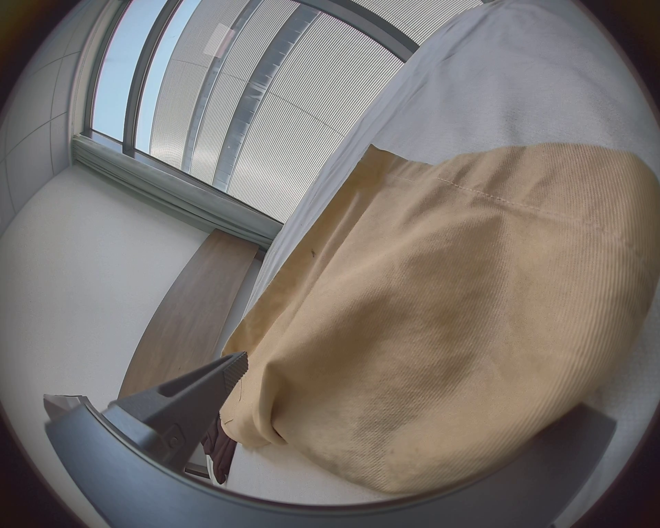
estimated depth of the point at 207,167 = 103.0 centimeters.
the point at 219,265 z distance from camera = 108.5 centimeters.
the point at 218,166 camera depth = 103.2 centimeters.
